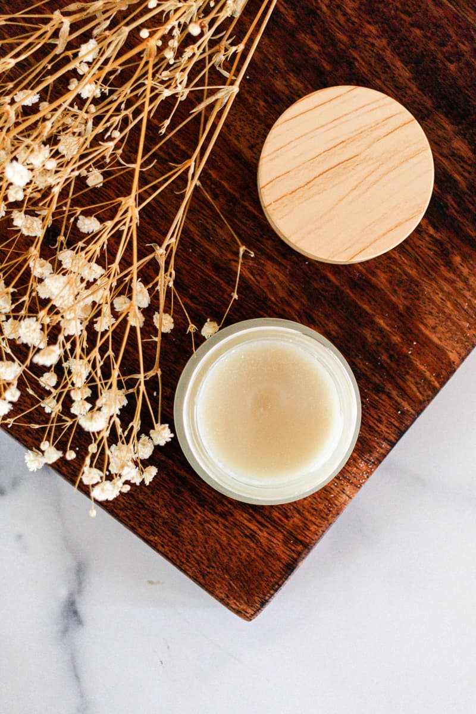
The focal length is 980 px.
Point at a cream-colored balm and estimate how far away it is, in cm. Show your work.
Pixel: (268, 410)
Edges: (174, 407), (359, 413)
Span in the image = √((359 - 174)² + (413 - 407)²) = 185 px
Real span ≈ 6.2 cm
Depth = focal length × real span / span in the image = 980 × 6.2 / 185 = 32.8 cm
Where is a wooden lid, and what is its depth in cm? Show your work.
Pixel: (344, 175)
Edges: (290, 245), (399, 105)
Span in the image = √((399 - 290)² + (245 - 105)²) = 177 px
Real span ≈ 5.8 cm
Depth = focal length × real span / span in the image = 980 × 5.8 / 177 = 32.1 cm
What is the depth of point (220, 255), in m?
0.337
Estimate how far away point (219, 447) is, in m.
0.328
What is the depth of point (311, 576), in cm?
40.3
